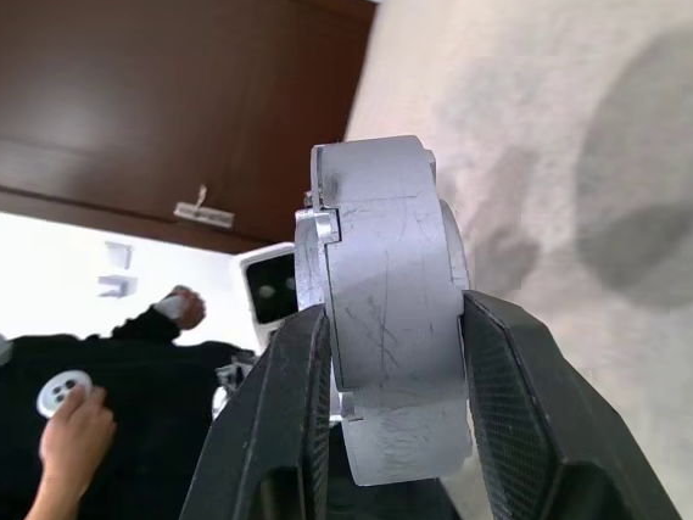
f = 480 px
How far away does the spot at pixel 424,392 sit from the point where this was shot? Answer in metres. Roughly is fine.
0.10 m
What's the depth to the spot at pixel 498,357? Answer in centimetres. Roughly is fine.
8 cm
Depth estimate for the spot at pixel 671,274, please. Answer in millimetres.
180 mm
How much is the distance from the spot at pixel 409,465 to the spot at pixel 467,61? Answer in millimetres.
344 mm
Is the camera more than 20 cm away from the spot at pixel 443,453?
no
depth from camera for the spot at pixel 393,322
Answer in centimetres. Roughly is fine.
10 cm
